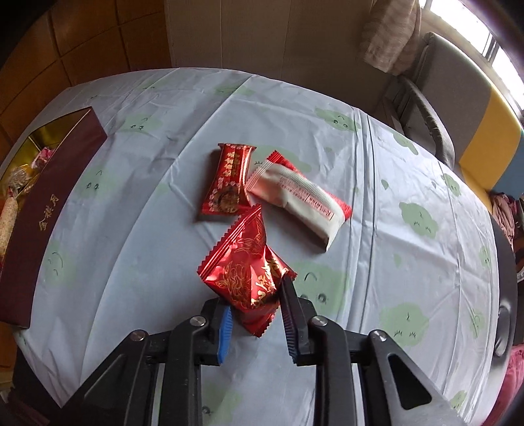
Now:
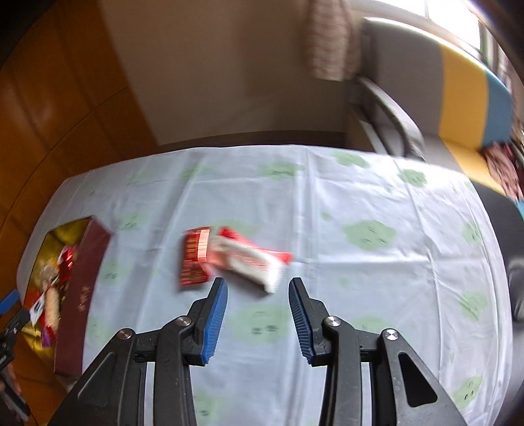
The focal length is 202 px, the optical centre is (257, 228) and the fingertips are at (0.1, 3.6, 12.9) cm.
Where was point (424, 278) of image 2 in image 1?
[453, 281]
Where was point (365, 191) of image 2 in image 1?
[416, 176]
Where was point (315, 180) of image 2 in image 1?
[375, 144]
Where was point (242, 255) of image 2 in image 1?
[301, 191]
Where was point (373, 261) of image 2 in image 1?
[421, 247]
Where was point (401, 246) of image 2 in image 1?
[441, 242]
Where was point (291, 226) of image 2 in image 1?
[353, 180]
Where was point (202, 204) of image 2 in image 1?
[243, 123]
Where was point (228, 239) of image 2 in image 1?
[285, 168]
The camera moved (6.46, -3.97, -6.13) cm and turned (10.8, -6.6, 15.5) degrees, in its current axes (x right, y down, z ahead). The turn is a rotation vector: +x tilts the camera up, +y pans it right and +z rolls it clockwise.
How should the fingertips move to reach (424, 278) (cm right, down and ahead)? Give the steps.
Same point in image 1: (453, 281)
Lens distortion: too large to triangulate
Estimated depth ≈ 17.4 cm
Right of the camera ≈ 20.1 cm
Down from the camera ≈ 6.0 cm
Offset = (right, down, depth) - fingertips = (20.1, 6.0, 17.4) - (0.1, 3.6, 12.9) = (20.0, 2.4, 4.5) cm
Is that point where the fingertips would close? no
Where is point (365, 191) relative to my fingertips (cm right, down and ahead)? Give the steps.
Same point in image 1: (416, 176)
Lens distortion: too large to triangulate
Estimated depth ≈ 25.8 cm
Right of the camera ≈ 15.6 cm
Down from the camera ≈ -5.4 cm
Offset = (right, down, depth) - fingertips = (15.6, -5.4, 25.8) - (0.1, 3.6, 12.9) = (15.5, -9.0, 12.9) cm
Is that point where the fingertips would close? no
